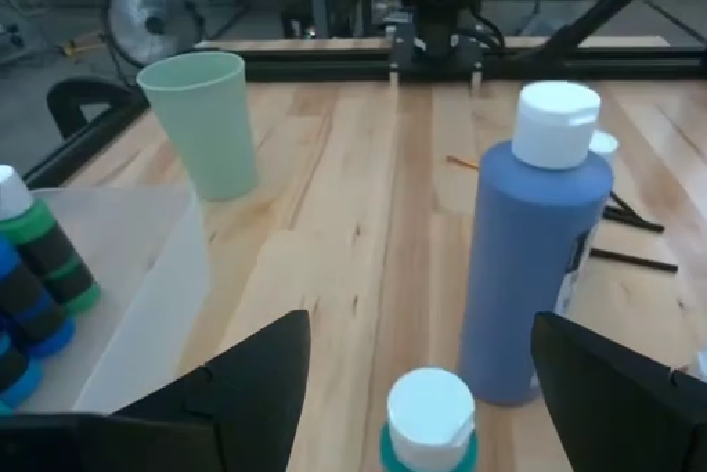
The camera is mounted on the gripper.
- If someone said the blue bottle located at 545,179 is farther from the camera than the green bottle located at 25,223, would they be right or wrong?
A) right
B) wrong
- B
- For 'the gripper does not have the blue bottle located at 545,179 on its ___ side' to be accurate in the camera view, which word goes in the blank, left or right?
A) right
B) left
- B
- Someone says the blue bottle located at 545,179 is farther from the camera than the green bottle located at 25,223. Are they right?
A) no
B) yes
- A
